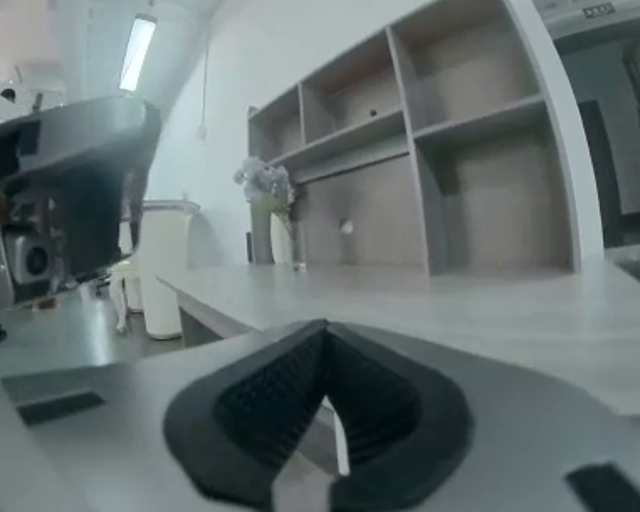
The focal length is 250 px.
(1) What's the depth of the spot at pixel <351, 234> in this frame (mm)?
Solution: ~754 mm
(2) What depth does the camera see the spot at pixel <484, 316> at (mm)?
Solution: ~227 mm
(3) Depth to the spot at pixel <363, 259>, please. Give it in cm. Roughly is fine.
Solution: ~74 cm
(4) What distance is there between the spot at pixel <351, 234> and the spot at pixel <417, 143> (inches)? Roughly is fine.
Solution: ~14 in
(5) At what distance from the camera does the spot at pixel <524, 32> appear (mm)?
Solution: ~239 mm
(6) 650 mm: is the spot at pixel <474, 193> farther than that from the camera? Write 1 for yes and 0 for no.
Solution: 0
